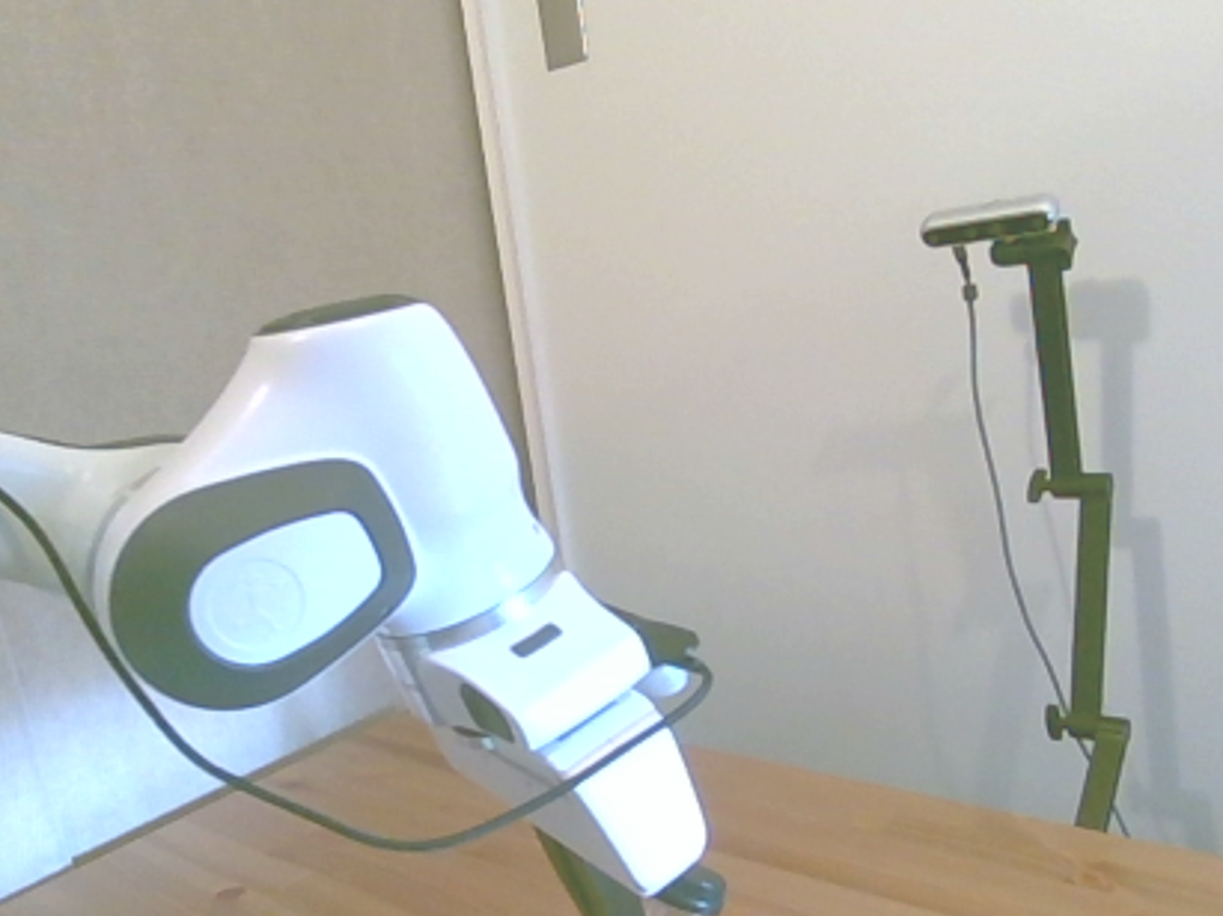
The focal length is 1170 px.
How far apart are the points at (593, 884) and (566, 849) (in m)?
0.021
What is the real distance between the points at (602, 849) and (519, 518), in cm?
14.2
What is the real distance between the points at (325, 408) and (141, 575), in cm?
8.9
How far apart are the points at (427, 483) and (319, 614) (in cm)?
6.7
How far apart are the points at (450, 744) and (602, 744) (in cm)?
17.1
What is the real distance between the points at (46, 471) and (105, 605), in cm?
9.7
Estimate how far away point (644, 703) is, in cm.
46.8
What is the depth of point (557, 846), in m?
0.566
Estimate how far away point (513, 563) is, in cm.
47.9
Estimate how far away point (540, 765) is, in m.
0.510
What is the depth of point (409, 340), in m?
0.447
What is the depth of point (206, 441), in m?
0.429
